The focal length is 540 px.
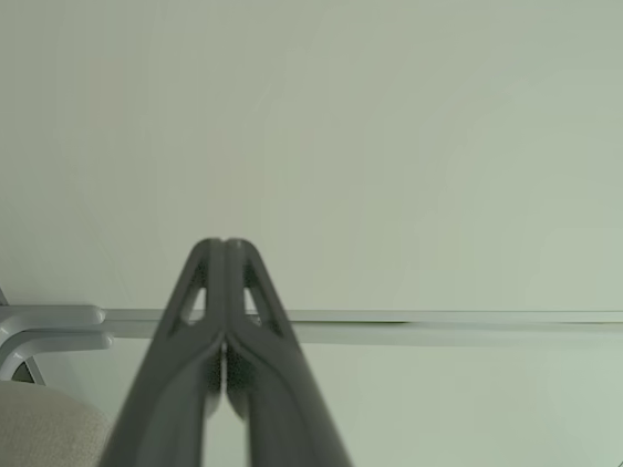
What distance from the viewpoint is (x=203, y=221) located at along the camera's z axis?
709mm

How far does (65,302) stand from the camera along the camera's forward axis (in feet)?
2.506

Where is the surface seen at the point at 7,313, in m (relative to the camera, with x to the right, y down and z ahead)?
(-0.467, 0.123, 0.754)

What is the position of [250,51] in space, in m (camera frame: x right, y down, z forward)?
(-0.066, -0.197, 0.590)

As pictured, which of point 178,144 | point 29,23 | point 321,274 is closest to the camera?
point 29,23

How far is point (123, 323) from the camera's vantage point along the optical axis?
30.83 inches

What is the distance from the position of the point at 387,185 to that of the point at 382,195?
0.62 inches

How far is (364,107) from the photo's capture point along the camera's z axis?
64.0 cm

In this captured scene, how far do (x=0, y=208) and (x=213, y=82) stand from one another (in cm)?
33.5

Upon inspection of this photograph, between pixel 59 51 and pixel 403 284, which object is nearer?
pixel 59 51

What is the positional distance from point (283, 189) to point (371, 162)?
0.364 feet

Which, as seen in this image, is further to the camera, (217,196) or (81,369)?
(81,369)

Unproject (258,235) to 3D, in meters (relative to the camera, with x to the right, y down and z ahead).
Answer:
(-0.071, 0.002, 0.721)

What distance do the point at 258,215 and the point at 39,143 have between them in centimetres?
29.2

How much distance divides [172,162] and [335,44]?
0.762 feet

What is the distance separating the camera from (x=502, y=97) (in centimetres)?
64.4

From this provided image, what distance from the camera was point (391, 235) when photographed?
29.27 inches

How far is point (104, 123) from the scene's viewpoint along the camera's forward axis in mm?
613

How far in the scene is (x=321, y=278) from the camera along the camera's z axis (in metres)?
0.778

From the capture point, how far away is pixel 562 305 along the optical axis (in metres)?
0.820

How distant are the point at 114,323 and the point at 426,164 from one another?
496 millimetres

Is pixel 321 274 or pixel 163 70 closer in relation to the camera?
pixel 163 70

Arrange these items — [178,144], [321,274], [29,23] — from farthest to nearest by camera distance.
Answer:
[321,274] > [178,144] > [29,23]
